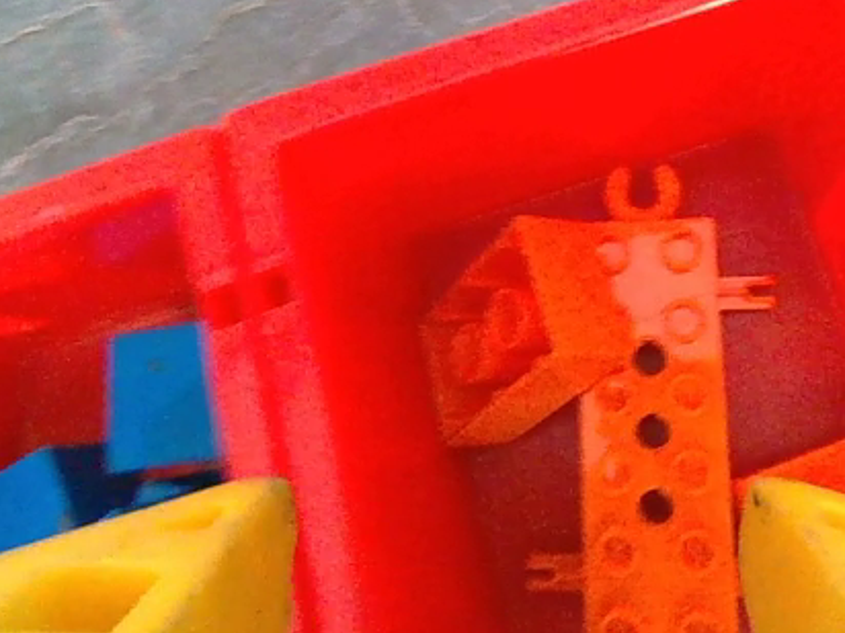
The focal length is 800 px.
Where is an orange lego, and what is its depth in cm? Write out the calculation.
Location: (597, 314)
Opposite edges: (531, 218), (735, 585)
Span in pixels = sqrt((735 - 531)^2 + (585 - 218)^2) = 420 px
Real span ≈ 8.6 cm
Distance = focal length * real span / span in pixels = 800 * 8.6 / 420 = 16.4 cm
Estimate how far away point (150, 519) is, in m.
0.08
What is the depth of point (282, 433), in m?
0.13
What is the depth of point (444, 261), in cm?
21.1
